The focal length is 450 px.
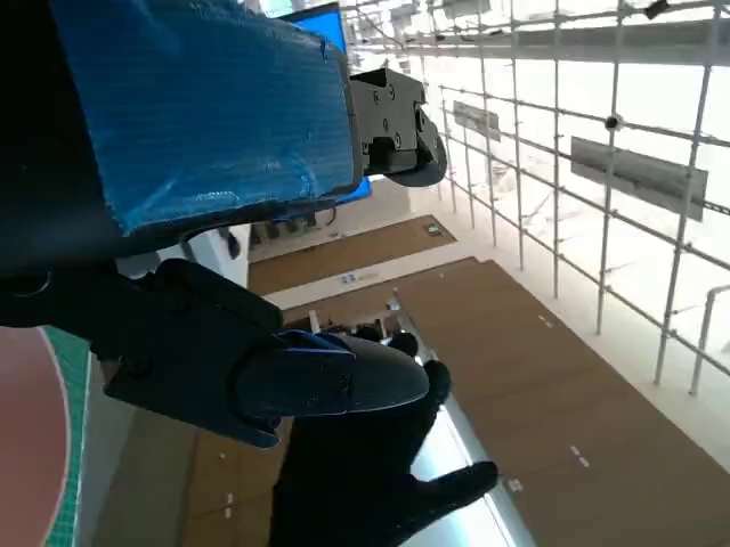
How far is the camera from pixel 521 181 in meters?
3.88

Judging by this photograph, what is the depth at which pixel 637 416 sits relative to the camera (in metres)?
2.33

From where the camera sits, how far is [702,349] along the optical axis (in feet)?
8.55

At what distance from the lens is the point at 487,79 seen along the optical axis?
3935 mm

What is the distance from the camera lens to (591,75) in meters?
2.83

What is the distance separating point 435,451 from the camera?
2.45 metres

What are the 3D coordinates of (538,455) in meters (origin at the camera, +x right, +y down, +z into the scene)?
(0.884, 0.904, 2.242)

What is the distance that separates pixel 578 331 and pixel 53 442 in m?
3.26

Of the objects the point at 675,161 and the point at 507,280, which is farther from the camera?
the point at 507,280

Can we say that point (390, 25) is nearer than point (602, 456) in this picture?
No

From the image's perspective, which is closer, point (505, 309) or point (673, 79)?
point (673, 79)

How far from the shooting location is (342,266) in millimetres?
4395

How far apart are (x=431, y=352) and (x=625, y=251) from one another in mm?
1484

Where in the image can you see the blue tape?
(207, 107)

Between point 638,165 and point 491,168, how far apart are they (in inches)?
63.84

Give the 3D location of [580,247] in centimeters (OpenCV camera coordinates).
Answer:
(165.3, -21.8, 340.2)

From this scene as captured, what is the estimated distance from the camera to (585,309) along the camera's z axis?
10.621 feet

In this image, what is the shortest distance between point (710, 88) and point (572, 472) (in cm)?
197.7
